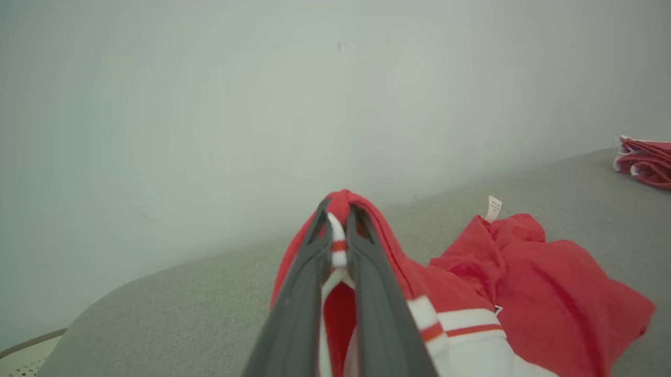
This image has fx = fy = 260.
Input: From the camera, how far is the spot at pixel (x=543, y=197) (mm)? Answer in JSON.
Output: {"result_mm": 354}
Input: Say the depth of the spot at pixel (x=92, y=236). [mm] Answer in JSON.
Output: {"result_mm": 415}
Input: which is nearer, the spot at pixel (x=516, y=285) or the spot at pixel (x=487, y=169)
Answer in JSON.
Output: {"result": "spot at pixel (x=516, y=285)"}
